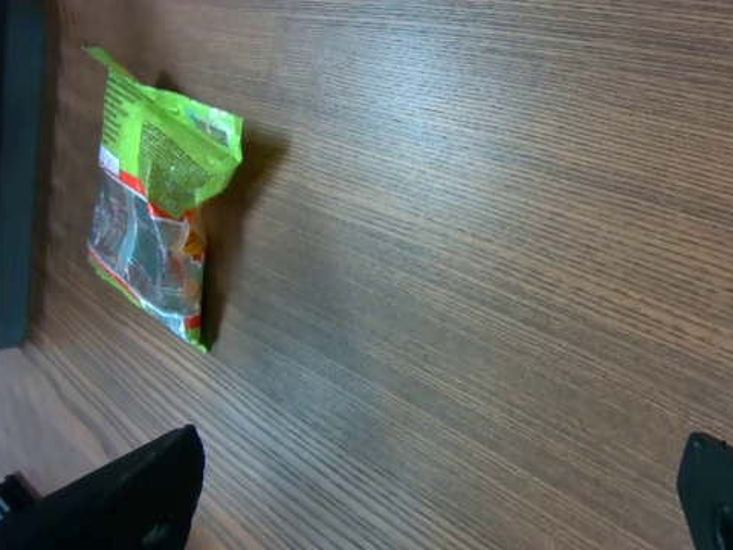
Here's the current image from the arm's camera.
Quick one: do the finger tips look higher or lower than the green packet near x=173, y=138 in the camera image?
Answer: lower
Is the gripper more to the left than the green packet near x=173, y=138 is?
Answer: nope
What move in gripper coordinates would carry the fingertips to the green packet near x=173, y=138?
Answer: 161mm left / 23mm up / 227mm forward
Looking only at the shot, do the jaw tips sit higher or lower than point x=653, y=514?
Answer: higher
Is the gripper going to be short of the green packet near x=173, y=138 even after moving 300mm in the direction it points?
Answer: nope
